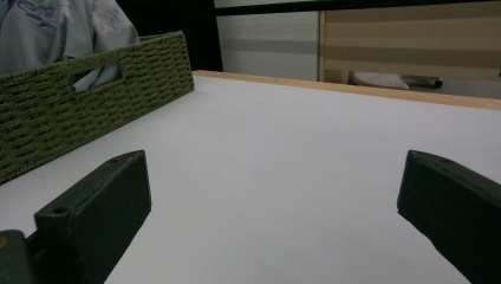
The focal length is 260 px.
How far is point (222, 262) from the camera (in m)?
0.197
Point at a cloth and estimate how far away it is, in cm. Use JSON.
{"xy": [54, 31], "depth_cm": 36.9}
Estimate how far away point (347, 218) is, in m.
0.219
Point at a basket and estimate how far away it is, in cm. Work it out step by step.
Location: (54, 118)
Edge pixels: (68, 60), (103, 134)
Span in the image = sqrt((103 - 68)**2 + (134 - 60)**2) = 82 px
True span ~ 11.7 cm
Distance = focal length * true span / span in the image = 260 * 11.7 / 82 = 37.1 cm
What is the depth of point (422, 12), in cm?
114.5
